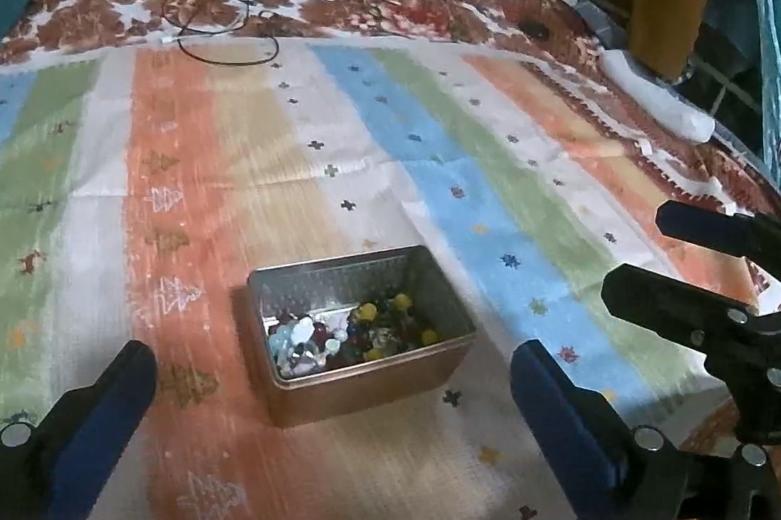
In distance from the camera, the open metal tin at (439, 360) compared with the striped cloth at (210, 196) is closer.
In this photo, the way the striped cloth at (210, 196) must go, left or right, to reach the open metal tin at (439, 360) is right.
The way the striped cloth at (210, 196) must go, vertically in the frame, to land at the open metal tin at (439, 360) is down.
